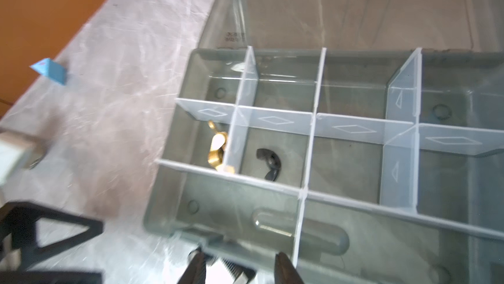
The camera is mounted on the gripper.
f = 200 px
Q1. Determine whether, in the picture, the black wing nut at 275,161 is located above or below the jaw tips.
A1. Above

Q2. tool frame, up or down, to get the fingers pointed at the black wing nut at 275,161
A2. Down

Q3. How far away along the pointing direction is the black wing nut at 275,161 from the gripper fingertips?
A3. 12.7cm

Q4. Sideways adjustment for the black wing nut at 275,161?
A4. Right: 4.1cm

